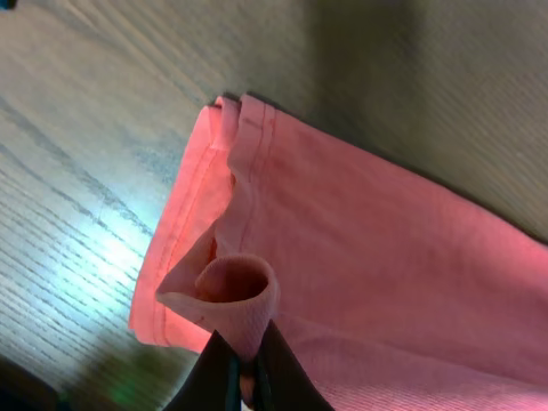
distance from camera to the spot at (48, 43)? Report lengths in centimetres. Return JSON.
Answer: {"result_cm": 19.6}
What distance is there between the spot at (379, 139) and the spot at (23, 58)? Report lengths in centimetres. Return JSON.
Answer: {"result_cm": 21.1}
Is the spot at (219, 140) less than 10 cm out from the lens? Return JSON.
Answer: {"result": false}
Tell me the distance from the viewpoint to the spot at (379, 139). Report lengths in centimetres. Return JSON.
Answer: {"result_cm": 23.2}
